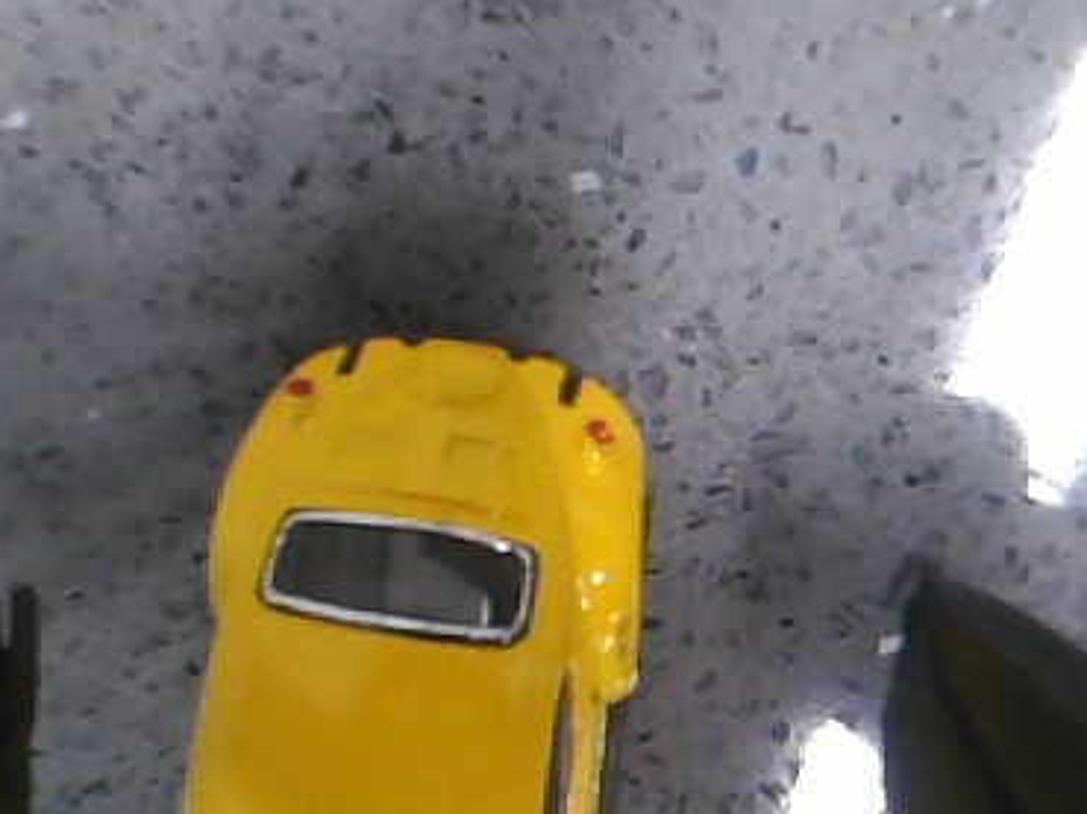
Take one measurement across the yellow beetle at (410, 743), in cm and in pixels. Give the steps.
Actual size ≈ 4.0 cm
Edge pixels: (199, 719), (602, 766)
Apparent size = √((602 − 199)² + (766 − 719)²) = 406 px
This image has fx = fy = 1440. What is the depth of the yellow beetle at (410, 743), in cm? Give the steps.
Depth = focal length × actual size / apparent size = 1440 × 4.0 / 406 = 14.2 cm
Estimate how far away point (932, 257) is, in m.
0.157
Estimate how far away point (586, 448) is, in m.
0.143
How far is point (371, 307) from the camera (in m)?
0.169
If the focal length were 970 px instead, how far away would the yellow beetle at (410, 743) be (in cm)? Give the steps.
Depth = focal length × actual size / apparent size = 970 × 4.0 / 406 = 9.6 cm
